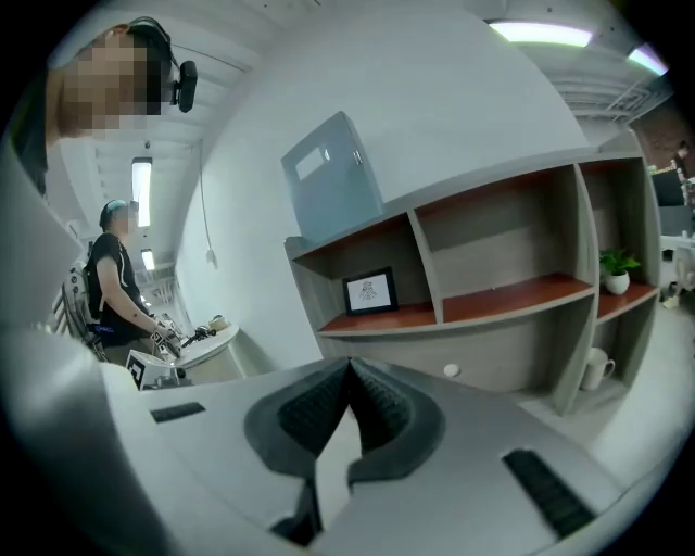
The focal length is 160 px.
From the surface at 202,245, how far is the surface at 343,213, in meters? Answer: 1.568 m.
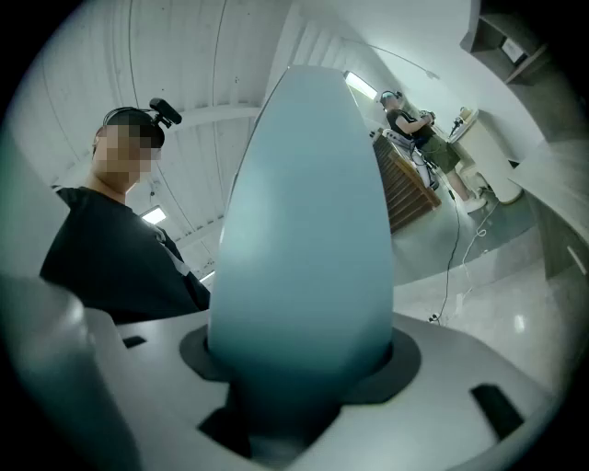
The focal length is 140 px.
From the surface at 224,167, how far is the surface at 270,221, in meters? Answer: 2.346 m.
